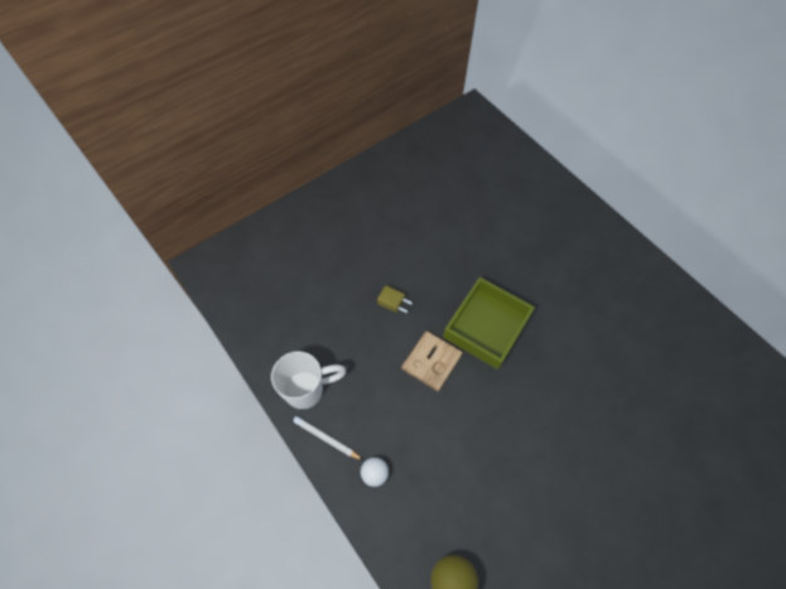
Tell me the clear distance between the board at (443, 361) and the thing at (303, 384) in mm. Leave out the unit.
101
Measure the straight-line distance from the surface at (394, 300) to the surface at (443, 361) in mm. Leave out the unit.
141
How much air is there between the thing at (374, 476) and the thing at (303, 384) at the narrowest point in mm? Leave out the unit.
129
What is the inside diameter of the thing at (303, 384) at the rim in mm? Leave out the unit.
75
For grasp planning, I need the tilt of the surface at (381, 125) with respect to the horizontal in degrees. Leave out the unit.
90
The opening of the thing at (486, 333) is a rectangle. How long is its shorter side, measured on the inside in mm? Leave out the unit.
101
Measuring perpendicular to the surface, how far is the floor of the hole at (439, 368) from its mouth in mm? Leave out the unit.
12
